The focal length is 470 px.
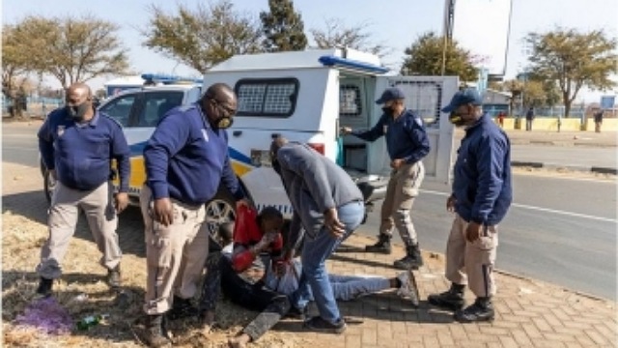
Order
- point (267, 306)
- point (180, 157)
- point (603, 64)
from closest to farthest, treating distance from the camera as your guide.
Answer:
point (180, 157), point (267, 306), point (603, 64)

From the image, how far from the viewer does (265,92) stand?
508 cm

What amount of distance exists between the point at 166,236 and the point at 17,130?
26.7m

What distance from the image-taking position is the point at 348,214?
3.16 m

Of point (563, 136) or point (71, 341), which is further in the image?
point (563, 136)

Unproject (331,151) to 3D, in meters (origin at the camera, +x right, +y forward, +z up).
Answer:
(0.22, 4.58, 0.22)

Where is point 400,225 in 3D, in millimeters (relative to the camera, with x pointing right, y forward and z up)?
(954, 4883, -540)

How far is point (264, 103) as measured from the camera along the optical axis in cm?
508

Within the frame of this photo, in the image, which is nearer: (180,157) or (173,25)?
(180,157)

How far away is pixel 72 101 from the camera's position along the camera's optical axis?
3.53 m

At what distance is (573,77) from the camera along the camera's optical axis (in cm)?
4066

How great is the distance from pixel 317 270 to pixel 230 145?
7.05 ft

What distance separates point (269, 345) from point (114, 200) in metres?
1.87

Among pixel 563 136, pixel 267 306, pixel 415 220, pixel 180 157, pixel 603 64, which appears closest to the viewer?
pixel 180 157

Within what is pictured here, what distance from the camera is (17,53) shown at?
30.6 meters

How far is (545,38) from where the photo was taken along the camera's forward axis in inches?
1597

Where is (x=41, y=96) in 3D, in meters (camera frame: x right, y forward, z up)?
(-26.53, 46.25, 7.70)

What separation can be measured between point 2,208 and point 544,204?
8.97m

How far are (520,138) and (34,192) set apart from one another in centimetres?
2417

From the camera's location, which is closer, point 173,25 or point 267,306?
point 267,306

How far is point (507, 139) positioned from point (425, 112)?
181cm

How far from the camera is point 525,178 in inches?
463

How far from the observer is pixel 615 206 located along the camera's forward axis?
8.74 m
